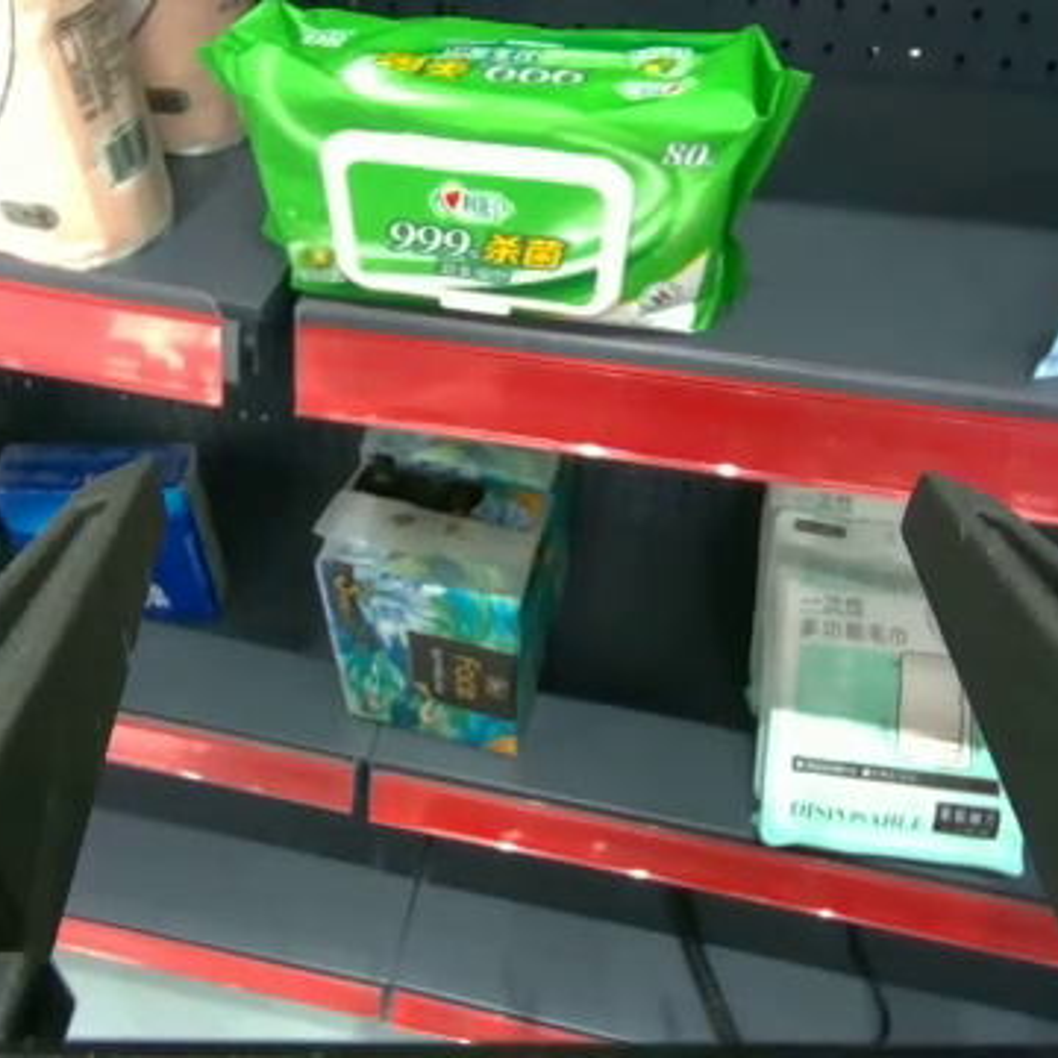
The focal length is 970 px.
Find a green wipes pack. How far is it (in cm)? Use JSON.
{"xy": [512, 166], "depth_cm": 34.4}
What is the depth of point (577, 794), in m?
0.680
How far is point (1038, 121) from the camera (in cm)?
53.6
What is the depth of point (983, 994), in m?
0.917
